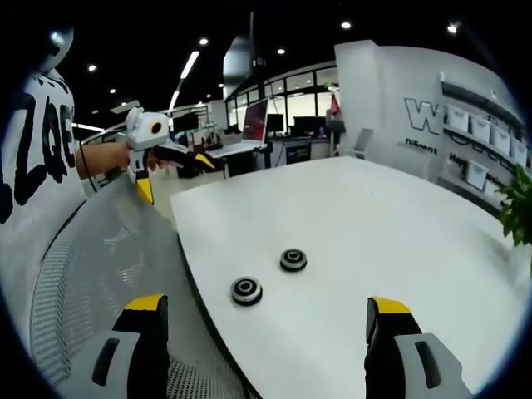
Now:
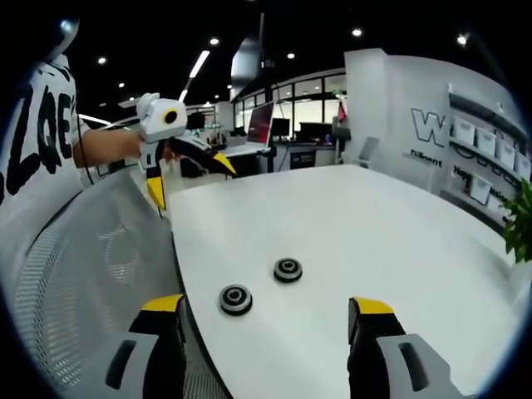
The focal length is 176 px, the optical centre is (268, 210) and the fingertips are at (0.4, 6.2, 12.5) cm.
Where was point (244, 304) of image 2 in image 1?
[255, 295]
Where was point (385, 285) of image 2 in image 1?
[387, 273]
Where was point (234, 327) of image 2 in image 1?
[247, 318]
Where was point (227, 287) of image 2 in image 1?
[237, 279]
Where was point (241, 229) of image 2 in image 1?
[244, 224]
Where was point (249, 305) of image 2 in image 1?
[259, 296]
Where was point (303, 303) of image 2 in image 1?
[310, 291]
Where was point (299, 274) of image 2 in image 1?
[304, 263]
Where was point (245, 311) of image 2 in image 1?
[256, 301]
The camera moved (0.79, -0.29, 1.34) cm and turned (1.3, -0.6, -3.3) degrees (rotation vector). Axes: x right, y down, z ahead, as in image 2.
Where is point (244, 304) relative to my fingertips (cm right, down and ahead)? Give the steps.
Same point in image 1: (255, 295)
Lens distortion: too large to triangulate
Estimated depth ≈ 19.5 cm
Right of the camera ≈ -2.9 cm
Down from the camera ≈ 11.7 cm
From the fingertips = (right, down, depth) - fingertips = (-2.9, 11.7, 19.5) - (0.4, 6.2, 12.5) = (-3.3, 5.5, 7.0) cm
Between the fingers? no
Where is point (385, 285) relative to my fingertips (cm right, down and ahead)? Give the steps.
Same point in image 1: (387, 273)
Lens distortion: too large to triangulate
Estimated depth ≈ 22.7 cm
Right of the camera ≈ 19.6 cm
Down from the camera ≈ 12.6 cm
From the fingertips = (right, down, depth) - fingertips = (19.6, 12.6, 22.7) - (0.4, 6.2, 12.5) = (19.2, 6.4, 10.2) cm
Between the fingers? no
